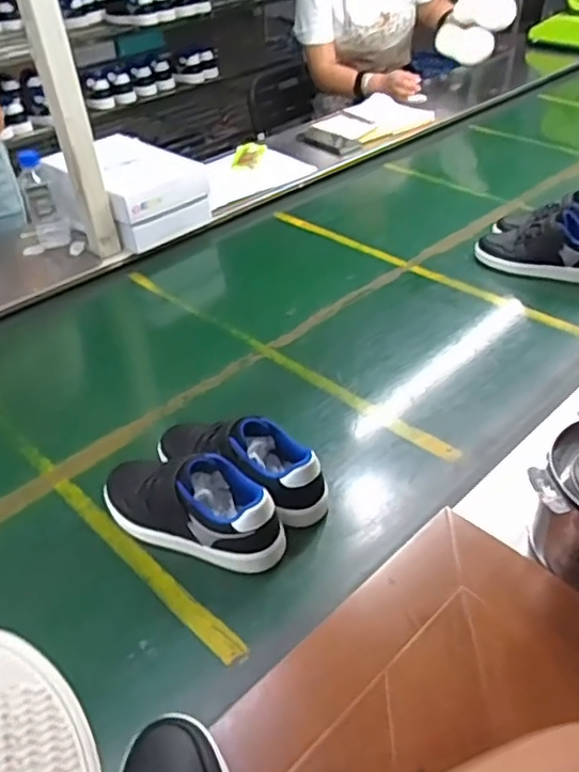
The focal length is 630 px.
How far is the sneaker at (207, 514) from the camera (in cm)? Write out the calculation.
Opposite edges: (105, 482), (287, 542)
Physical span across the line of sight ~ 20.6 cm
Apparent span = sqrt((287 - 105)**2 + (542 - 482)**2) = 192 px
Depth = focal length * physical span / apparent span = 630 * 20.6 / 192 = 67.6 cm
